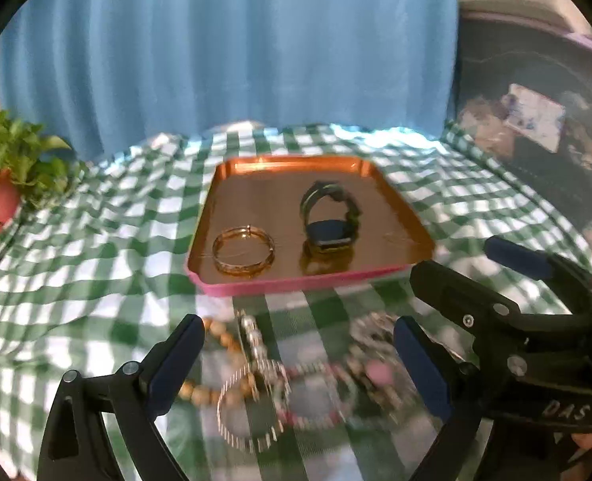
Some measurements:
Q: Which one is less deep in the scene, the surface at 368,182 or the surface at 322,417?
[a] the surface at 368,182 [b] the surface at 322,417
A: [b]
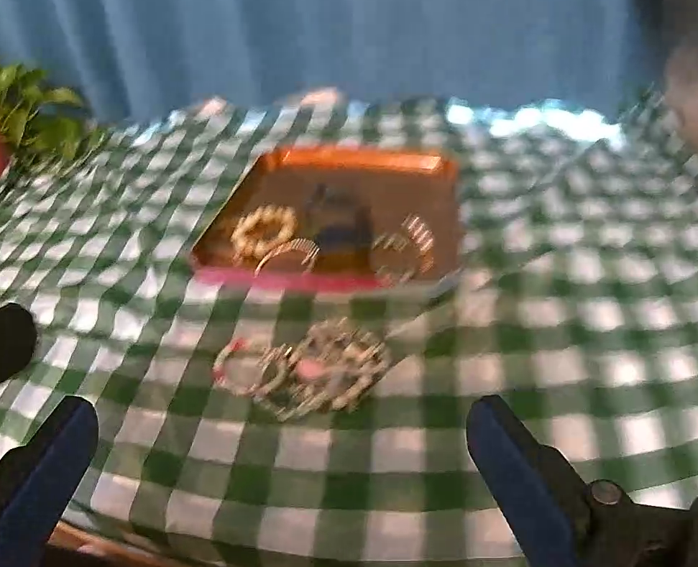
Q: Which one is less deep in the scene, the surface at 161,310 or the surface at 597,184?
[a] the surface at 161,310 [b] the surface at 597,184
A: [a]
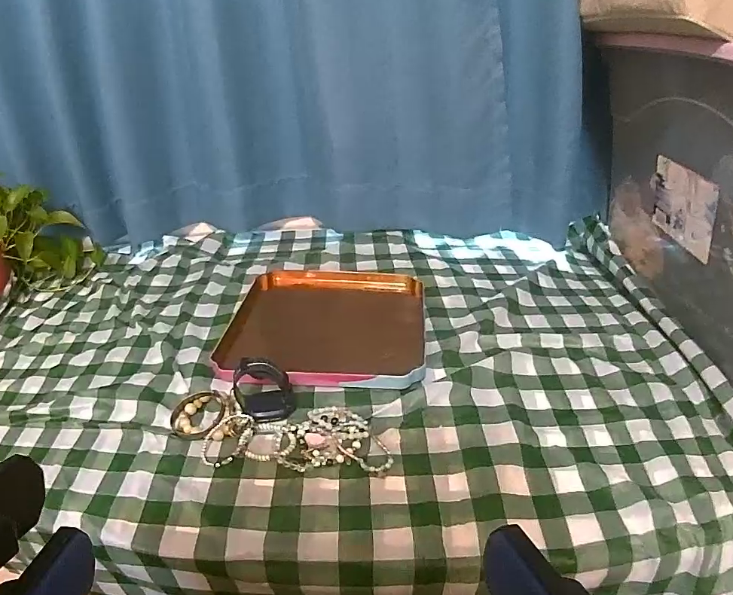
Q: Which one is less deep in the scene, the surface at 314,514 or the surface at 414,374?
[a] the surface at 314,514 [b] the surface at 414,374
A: [a]
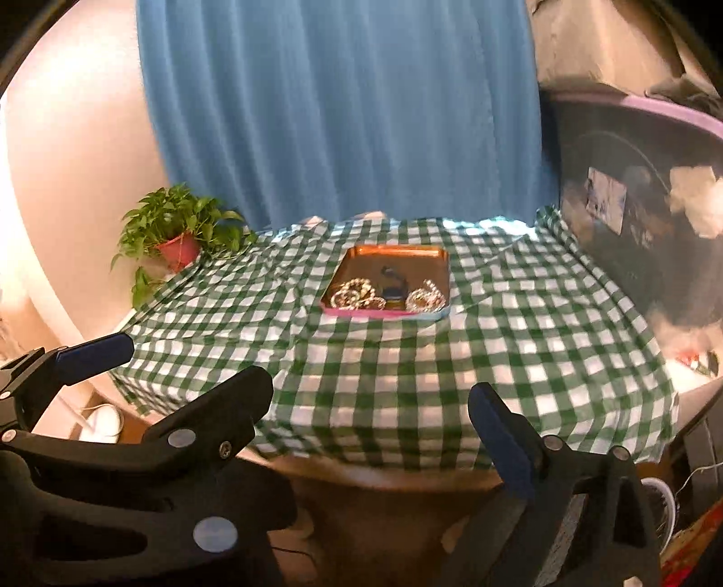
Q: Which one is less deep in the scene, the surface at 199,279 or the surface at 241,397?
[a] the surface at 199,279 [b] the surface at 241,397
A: [b]
